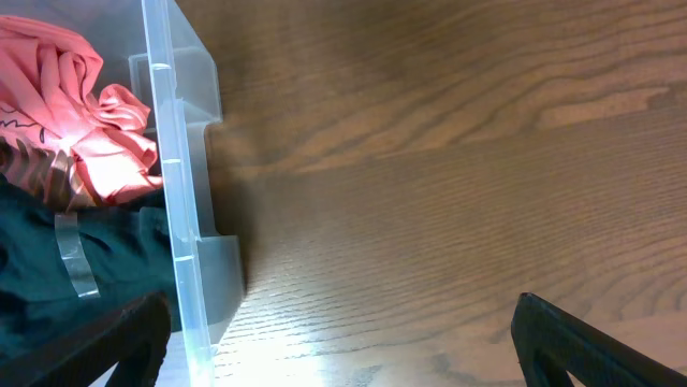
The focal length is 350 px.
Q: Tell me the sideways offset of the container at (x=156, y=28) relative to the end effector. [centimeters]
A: 10.2 left
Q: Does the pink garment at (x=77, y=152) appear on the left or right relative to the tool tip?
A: left
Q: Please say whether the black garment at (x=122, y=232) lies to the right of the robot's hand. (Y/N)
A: N
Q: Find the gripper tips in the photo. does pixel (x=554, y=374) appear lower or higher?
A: lower
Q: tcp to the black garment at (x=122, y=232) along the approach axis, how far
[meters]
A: 0.128
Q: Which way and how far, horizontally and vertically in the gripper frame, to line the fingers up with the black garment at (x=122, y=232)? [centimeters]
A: 14.8 left, 5.1 down
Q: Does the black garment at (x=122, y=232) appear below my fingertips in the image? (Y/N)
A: N
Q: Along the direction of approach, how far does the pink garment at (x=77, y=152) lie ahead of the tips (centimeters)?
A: 17.1
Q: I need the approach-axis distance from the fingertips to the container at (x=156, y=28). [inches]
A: 5.4
